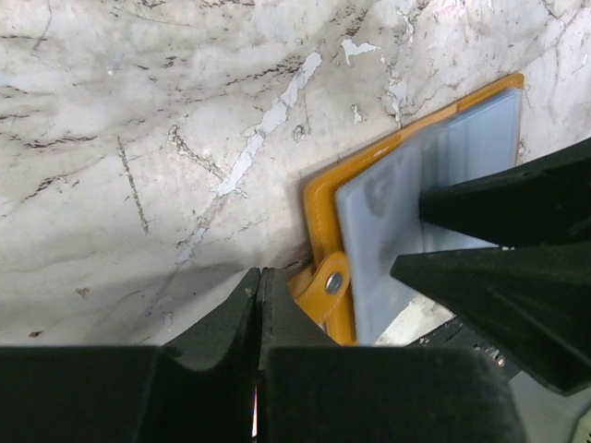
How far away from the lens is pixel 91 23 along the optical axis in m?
0.10

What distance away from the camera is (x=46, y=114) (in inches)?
4.09

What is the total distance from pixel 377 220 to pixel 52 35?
137 mm

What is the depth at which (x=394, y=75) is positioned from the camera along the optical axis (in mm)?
175

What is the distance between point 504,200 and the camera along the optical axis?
0.19 meters

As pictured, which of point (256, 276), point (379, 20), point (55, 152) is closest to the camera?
point (55, 152)

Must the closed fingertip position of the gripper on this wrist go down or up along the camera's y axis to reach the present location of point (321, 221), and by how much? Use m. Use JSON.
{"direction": "up", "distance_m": 0.020}

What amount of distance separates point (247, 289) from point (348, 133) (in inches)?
3.38

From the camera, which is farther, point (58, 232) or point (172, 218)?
point (172, 218)

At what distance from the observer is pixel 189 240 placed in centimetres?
14.1

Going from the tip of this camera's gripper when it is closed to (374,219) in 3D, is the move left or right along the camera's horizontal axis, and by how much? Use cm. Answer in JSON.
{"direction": "right", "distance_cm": 4.7}

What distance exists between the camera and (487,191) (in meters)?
0.19

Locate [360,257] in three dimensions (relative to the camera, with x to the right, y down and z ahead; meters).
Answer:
(0.029, 0.016, 0.179)

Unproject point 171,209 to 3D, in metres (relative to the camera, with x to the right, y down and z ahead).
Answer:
(-0.042, -0.004, 0.133)

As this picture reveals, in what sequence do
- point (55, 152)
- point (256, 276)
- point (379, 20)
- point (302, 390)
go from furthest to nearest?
point (379, 20), point (256, 276), point (55, 152), point (302, 390)

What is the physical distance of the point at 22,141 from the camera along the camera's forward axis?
0.10 metres

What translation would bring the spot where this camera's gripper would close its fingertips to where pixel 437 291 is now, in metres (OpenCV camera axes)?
(0.072, 0.009, 0.021)

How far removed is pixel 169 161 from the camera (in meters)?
0.13

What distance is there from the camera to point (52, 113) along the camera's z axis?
10.4cm

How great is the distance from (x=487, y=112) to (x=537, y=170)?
0.05 meters

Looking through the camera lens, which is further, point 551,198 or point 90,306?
point 551,198

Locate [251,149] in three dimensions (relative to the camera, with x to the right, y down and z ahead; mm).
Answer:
(-16, -26, 144)

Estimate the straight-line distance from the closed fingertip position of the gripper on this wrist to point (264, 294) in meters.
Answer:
0.04

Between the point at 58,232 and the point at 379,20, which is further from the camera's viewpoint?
the point at 379,20

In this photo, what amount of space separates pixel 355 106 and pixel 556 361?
126 mm

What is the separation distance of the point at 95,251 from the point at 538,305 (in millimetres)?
152

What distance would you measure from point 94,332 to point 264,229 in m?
0.07
